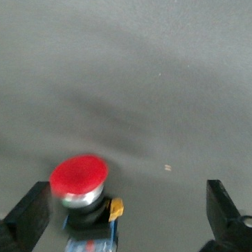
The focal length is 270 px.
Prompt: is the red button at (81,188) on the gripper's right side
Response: No

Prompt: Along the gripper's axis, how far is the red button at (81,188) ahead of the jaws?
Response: 0.4 in

